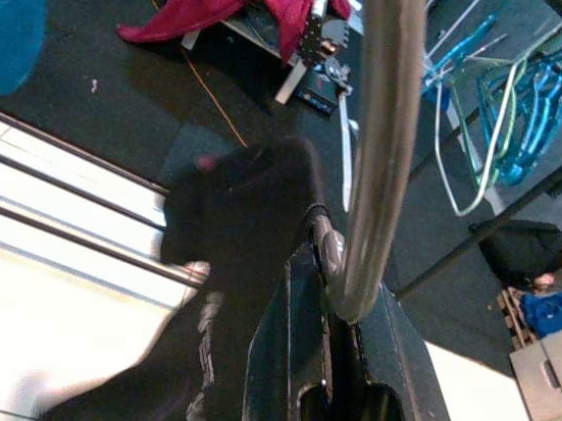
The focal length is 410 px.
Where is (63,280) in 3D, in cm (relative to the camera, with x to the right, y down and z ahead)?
(-43.7, 14.1, 85.2)

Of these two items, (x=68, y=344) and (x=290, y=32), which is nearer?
(x=68, y=344)

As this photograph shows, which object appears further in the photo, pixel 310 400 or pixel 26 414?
pixel 26 414

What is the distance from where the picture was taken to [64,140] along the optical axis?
106.8cm

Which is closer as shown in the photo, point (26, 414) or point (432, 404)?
point (432, 404)

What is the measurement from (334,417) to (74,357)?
33.52 inches

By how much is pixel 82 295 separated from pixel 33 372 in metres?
0.162

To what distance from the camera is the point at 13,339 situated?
0.753 meters

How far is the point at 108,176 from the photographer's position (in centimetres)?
108.0

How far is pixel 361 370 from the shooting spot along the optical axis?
6.6 centimetres

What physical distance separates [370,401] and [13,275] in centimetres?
91.6

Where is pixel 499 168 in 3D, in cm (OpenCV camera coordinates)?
(25.4, -4.9, 48.2)

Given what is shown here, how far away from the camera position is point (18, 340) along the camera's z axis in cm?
75.5

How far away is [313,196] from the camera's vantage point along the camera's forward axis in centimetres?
13.3

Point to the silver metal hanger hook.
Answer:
(380,135)

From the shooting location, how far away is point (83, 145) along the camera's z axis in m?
1.090

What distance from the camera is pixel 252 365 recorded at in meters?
0.072
